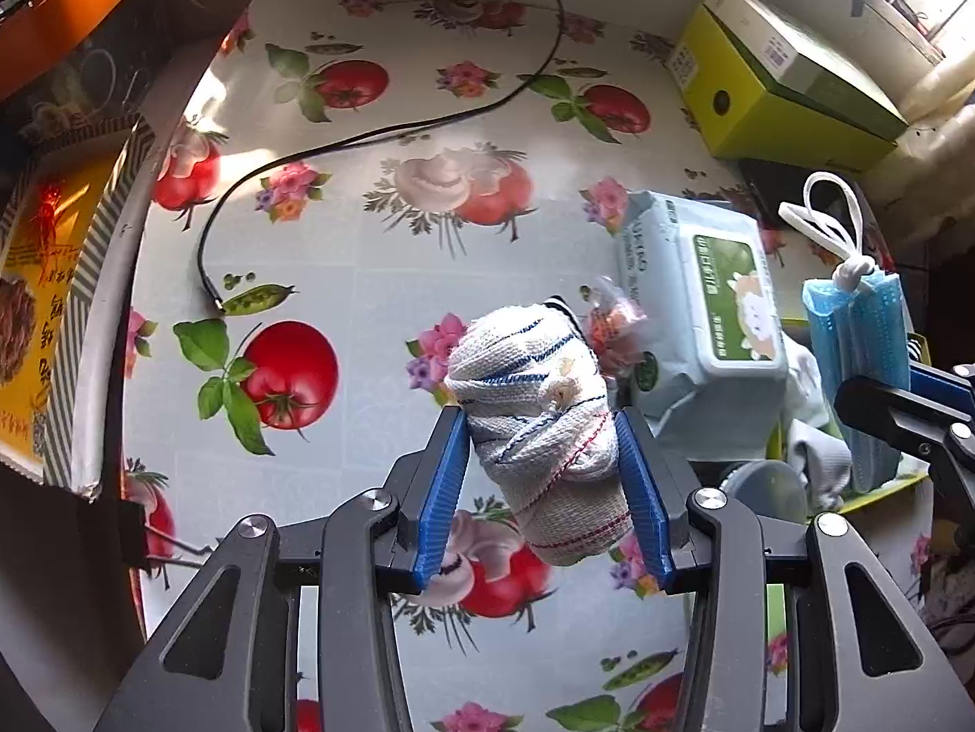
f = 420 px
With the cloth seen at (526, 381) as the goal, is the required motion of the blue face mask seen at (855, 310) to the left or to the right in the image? left
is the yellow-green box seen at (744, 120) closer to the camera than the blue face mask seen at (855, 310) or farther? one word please farther
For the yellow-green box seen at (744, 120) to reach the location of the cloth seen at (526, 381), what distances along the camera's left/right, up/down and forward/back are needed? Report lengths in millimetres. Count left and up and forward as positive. [191, -192, -211]
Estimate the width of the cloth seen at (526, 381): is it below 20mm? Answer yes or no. no
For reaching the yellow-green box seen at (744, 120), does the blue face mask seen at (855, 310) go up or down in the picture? up
